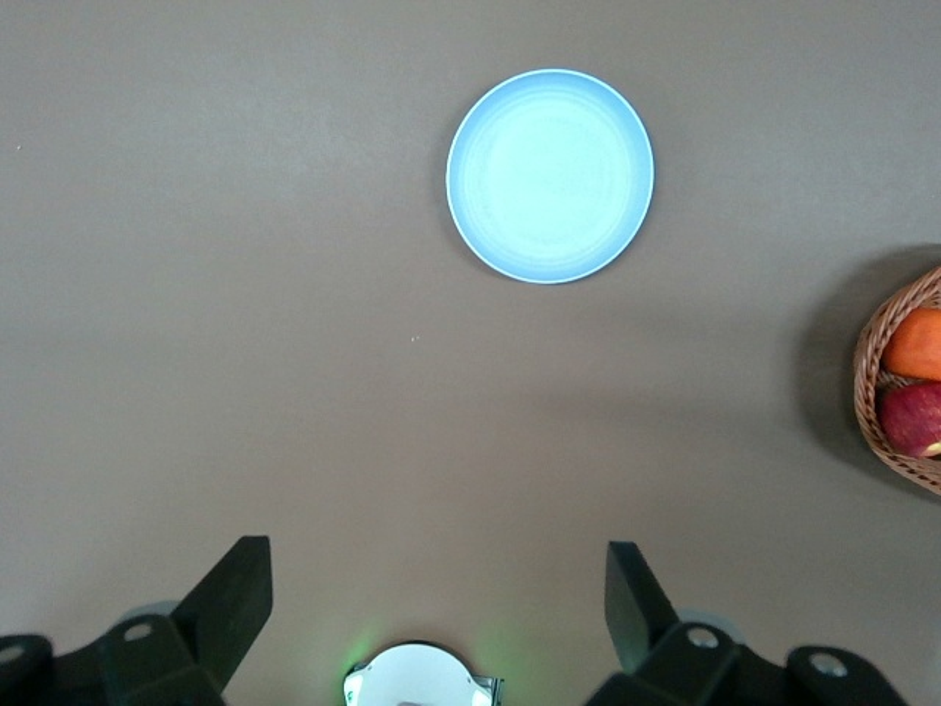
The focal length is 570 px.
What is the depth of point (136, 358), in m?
0.640
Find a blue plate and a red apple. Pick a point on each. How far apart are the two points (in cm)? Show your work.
Blue plate: pixel (552, 175), depth ≈ 56.4 cm
Red apple: pixel (915, 416), depth ≈ 51.8 cm
Gap in the image plane ≈ 40.3 cm
Depth gap = 56.4 − 51.8 = 4.6 cm
Total distance = √(gap in the image plane² + depth gap²) = √(40.3² + 4.6²) = 40.6 cm
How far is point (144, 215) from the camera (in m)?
0.600
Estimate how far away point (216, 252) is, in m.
0.606
